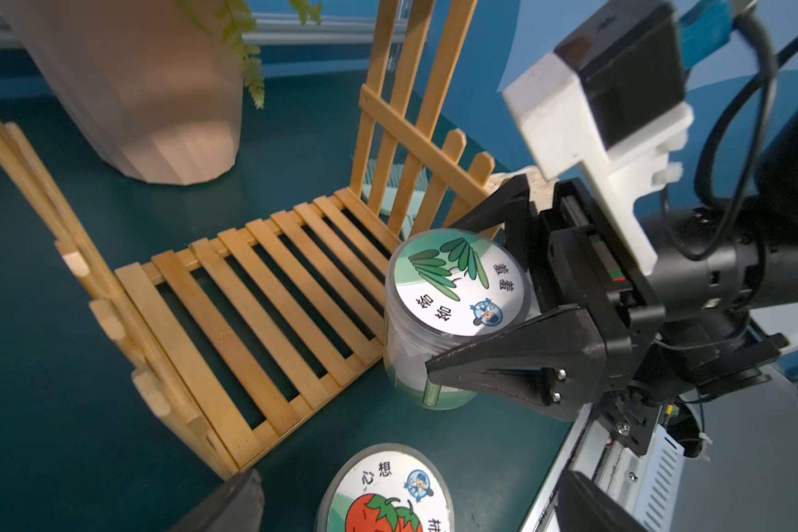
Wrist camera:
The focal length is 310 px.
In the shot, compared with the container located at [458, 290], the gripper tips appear lower.
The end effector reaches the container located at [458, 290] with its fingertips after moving 1 inch right, 1 inch up and 4 inches forward.
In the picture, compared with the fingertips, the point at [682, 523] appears lower.
